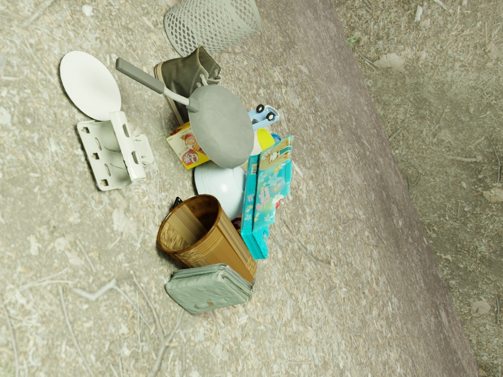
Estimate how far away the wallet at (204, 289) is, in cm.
86.3
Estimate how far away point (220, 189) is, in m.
1.04
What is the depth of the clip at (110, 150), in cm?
85.6
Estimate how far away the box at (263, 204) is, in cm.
101.4
